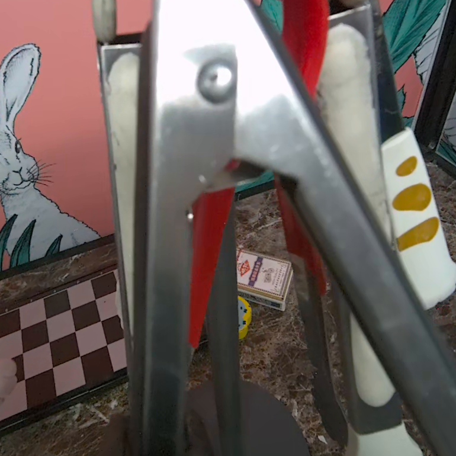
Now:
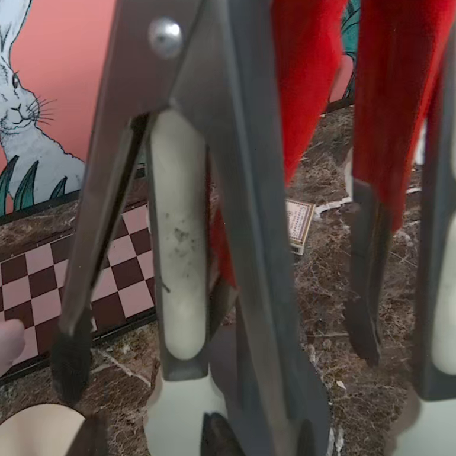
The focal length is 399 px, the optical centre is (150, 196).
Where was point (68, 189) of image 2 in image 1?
[63, 246]
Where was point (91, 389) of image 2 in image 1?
[78, 445]
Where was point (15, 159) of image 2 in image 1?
[13, 217]
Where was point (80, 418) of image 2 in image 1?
out of view
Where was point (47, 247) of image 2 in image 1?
[40, 302]
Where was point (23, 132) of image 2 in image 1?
[22, 192]
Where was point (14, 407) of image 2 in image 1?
out of view
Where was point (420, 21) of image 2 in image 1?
moved
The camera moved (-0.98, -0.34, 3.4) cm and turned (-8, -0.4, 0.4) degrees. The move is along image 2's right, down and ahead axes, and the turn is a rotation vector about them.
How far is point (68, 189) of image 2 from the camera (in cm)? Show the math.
Match in image 1: (63, 246)
Lens distortion: small
Without the rotation = (63, 246) rotated by (8, 0.4, -0.4) degrees = (67, 191)
Shift in y = 191 − 189 = 2 px, too small to triangulate
Depth by eye ≈ 61.8 cm
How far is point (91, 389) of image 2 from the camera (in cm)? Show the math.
Match in image 1: (78, 445)
Lens distortion: small, but non-square pixels can throw off triangulation
Depth by eye ≈ 40.5 cm
